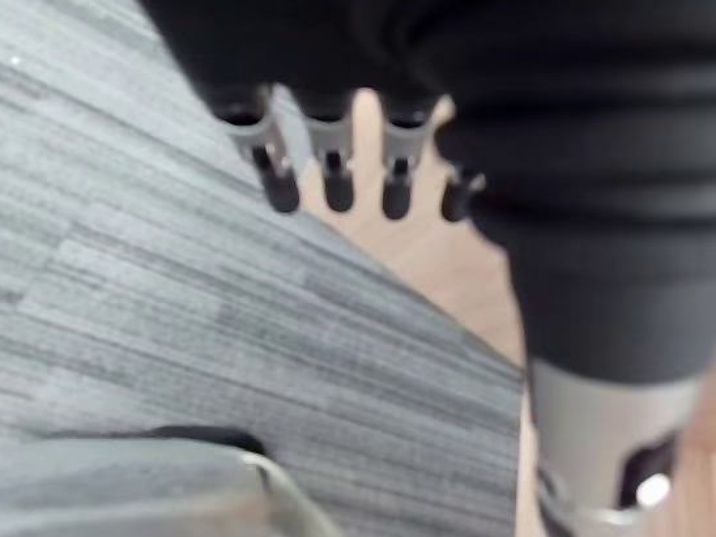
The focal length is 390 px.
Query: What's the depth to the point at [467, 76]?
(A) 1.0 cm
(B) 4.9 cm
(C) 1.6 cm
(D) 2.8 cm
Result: B
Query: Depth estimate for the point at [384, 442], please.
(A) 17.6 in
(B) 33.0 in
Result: A
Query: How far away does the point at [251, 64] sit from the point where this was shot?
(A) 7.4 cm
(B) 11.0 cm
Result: A
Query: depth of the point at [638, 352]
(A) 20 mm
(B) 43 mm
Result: B
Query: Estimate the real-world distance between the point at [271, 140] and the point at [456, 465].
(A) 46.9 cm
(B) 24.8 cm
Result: A
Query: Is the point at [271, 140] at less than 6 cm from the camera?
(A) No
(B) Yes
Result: A
